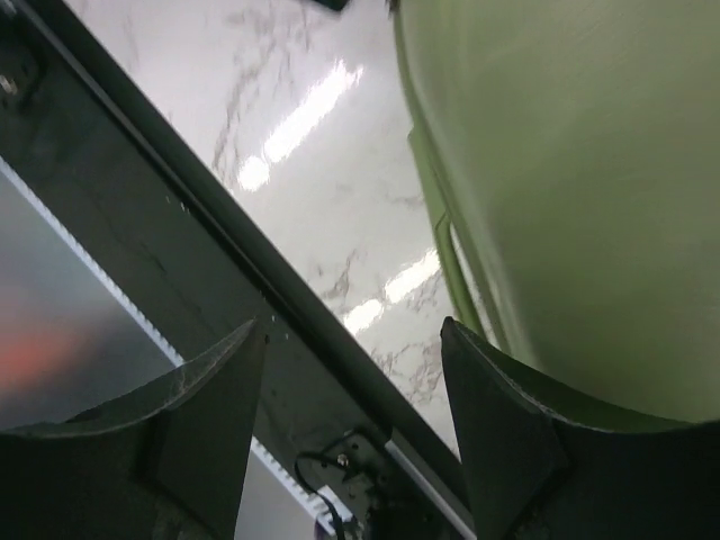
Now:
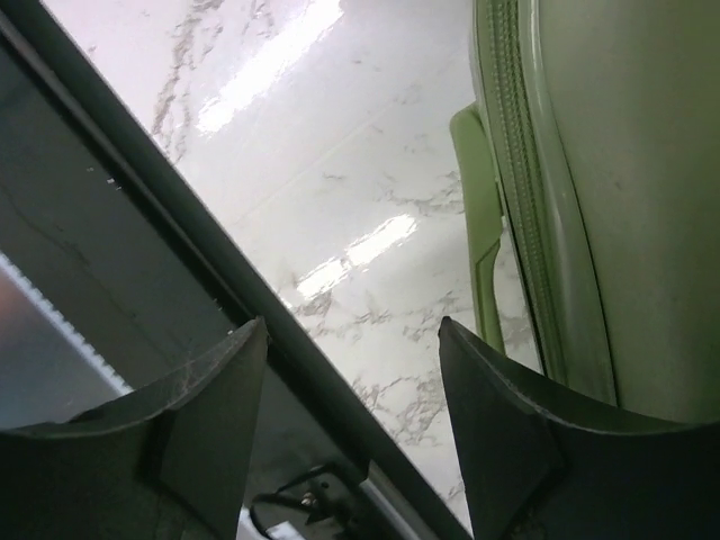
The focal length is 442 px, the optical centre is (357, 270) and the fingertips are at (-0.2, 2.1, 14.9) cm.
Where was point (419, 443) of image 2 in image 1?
[429, 403]
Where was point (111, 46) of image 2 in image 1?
[183, 110]
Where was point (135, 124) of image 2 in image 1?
[200, 163]
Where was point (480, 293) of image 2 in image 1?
[444, 256]
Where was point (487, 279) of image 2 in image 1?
[447, 243]
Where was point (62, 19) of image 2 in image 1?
[150, 95]
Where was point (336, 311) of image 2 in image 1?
[354, 292]
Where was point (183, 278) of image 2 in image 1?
[236, 277]
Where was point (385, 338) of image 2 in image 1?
[393, 311]
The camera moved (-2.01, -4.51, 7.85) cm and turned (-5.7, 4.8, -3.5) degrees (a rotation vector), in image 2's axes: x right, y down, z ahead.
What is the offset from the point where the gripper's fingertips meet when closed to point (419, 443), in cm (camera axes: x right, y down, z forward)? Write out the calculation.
Match in image 1: (429, 403)
Lens distortion: small
Corrected for the turn = (429, 403) rotated by (5.7, -4.8, 3.5) degrees = (383, 358)
Disparity in y = 358 − 443 = -85 px
Pixels from centre = 358 − 270 = 88 px
Depth = (focal length × move down − pixels from centre × move ahead) ÷ disparity = (442 × (-4.51) − 88 × 7.85) ÷ (-85) = (-1993.42 − 690.8) ÷ (-85) = -2684.22 ÷ (-85) = 31.6 cm
Right of the camera = (x − centre x) × depth ÷ focal length = (419 − 357) × 31.6 ÷ 442 = 4.4 cm
Down from the camera = (y − centre y) × depth ÷ focal length = (443 − 270) × 31.6 ÷ 442 = 12.4 cm
Offset = (right, down, depth) − fingertips = (4.4, 12.4, 31.6) − (-0.2, 2.1, 14.9) = (4.6, 10.3, 16.7) cm
Would the fingertips close on that exact spot? no
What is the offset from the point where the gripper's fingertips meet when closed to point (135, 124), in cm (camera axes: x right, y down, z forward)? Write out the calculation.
Match in image 1: (200, 163)
Lens distortion: small
Corrected for the turn = (200, 163) rotated by (5.7, -4.8, 3.5) degrees = (160, 99)
Disparity in x = 160 − 135 = 25 px
Pixels from centre = 160 − 357 = -197 px
Depth = (focal length × move right − pixels from centre × move ahead) ÷ disparity = (442 × (-2.01) − (-197) × 7.85) ÷ 25 = (-888.42 − (-1546.45)) ÷ 25 = 658.03 ÷ 25 = 26.3 cm
Right of the camera ≈ -13.4 cm
Down from the camera ≈ -8.8 cm
Offset = (right, down, depth) − fingertips = (-13.4, -8.8, 26.3) − (-0.2, 2.1, 14.9) = (-13.2, -10.9, 11.4) cm
Would the fingertips close on that exact spot? no
